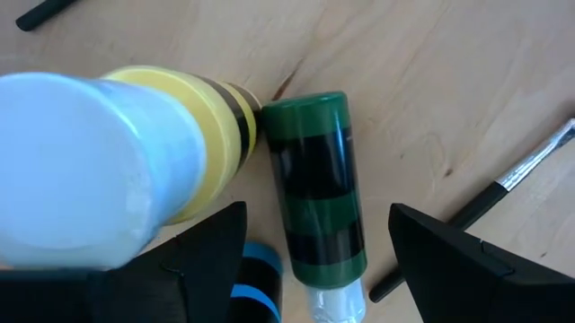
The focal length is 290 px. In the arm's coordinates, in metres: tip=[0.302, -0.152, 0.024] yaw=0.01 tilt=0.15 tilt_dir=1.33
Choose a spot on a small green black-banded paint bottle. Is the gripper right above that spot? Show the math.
Small green black-banded paint bottle: at (316, 194)
Going straight down, the gripper lands at: (316, 214)
Gap right in the image ≈ 0.000 m
Gap up in the image ≈ 0.009 m
Image right, in the arm's axes = (cos(yaw), sin(yaw)) = (cos(0.01), sin(0.01)) = (1.000, 0.010)
Image up, in the arm's axes = (-sin(yaw), cos(yaw)) = (-0.010, 1.000)
Move = gap right × image right + gap up × image up = 0.000 × (1.000, 0.010) + 0.009 × (-0.010, 1.000) = (0.000, 0.009) m
Target = tip + move = (0.302, -0.152) + (0.000, 0.009) = (0.302, -0.143) m
Length of the move = √(0.000² + 0.009²) = 0.009 m
Lined up (within 0.02 m)? 0.009 < 0.02, so yes
